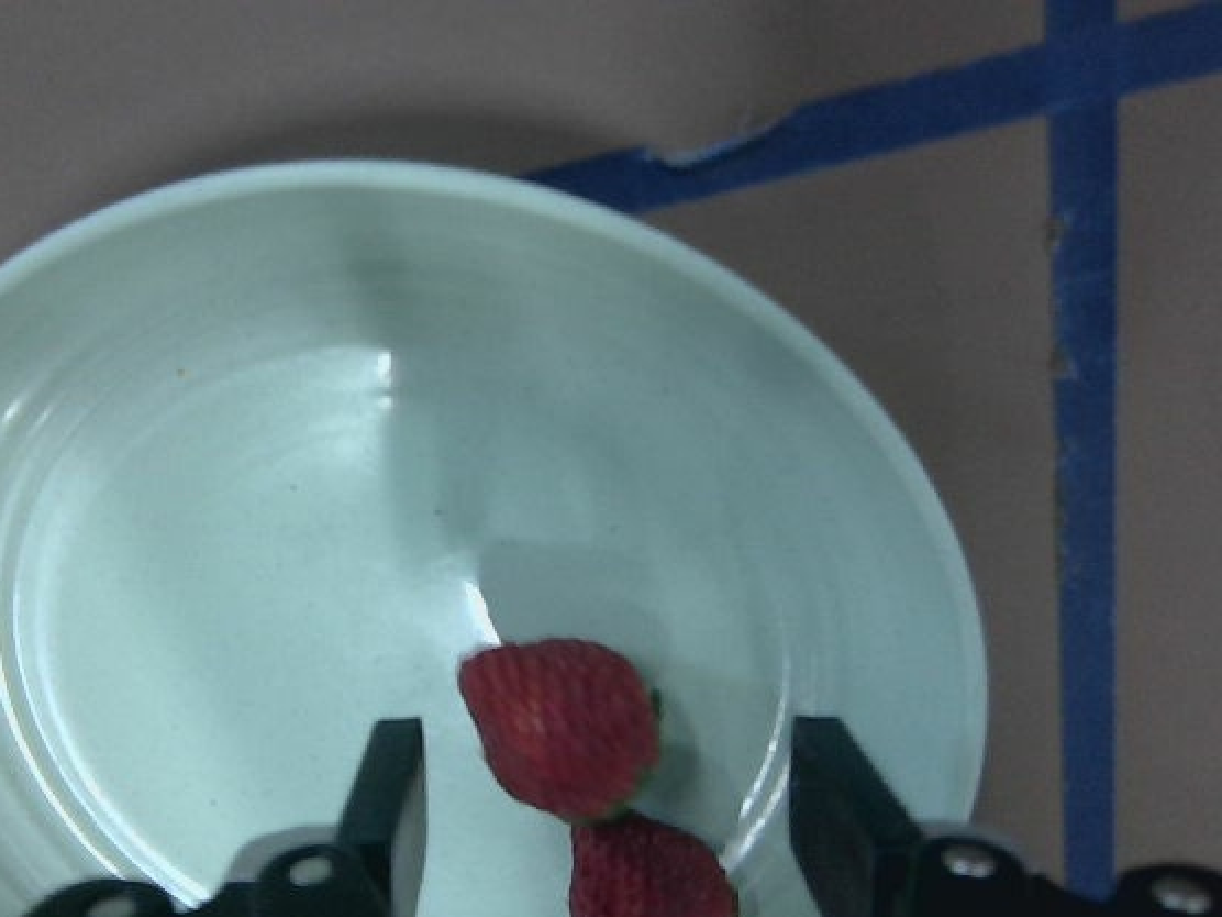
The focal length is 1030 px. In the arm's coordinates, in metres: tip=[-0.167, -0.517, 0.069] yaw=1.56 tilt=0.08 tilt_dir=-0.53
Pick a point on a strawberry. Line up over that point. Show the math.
Strawberry: at (565, 715)
Going straight down, the gripper lands at: (608, 667)
Offset right in the picture ≈ -0.008 m
Offset up in the picture ≈ -0.006 m
Picture right, in the arm's axes = (cos(yaw), sin(yaw)) = (cos(1.56), sin(1.56)) = (0.011, 1.000)
Picture up, in the arm's axes = (-sin(yaw), cos(yaw)) = (-1.000, 0.011)
Move = offset right × picture right + offset up × picture up = -0.008 × (0.011, 1.000) + (-0.006) × (-1.000, 0.011) = (0.006, -0.008) m
Target = tip + move = (-0.167, -0.517) + (0.006, -0.008) = (-0.161, -0.525) m
Length of the move = √(0.006² + (-0.008)²) = 0.010 m
Already lined up (within 0.02 m)? 0.010 < 0.02, so yes
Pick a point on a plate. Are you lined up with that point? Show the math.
Plate: at (282, 438)
Going straight down, the gripper lands at: (608, 667)
Offset right in the picture ≈ -0.061 m
Offset up in the picture ≈ 0.044 m
Picture right, in the arm's axes = (cos(yaw), sin(yaw)) = (cos(1.56), sin(1.56)) = (0.011, 1.000)
Picture up, in the arm's axes = (-sin(yaw), cos(yaw)) = (-1.000, 0.011)
Move = offset right × picture right + offset up × picture up = -0.061 × (0.011, 1.000) + 0.044 × (-1.000, 0.011) = (-0.045, -0.061) m
Target = tip + move = (-0.167, -0.517) + (-0.045, -0.061) = (-0.212, -0.578) m
Length of the move = √((-0.045)² + (-0.061)²) = 0.076 m
Lined up (within 0.02 m)? 0.076 ≥ 0.02, so no
